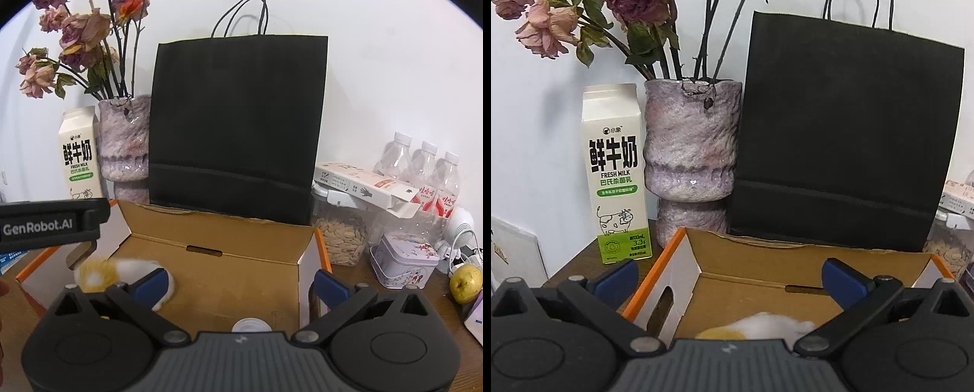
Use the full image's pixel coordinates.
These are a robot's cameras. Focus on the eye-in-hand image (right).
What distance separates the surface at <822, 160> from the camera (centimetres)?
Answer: About 31.1cm.
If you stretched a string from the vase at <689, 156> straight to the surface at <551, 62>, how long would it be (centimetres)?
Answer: About 41.6cm.
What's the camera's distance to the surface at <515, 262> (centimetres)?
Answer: About 72.7cm.
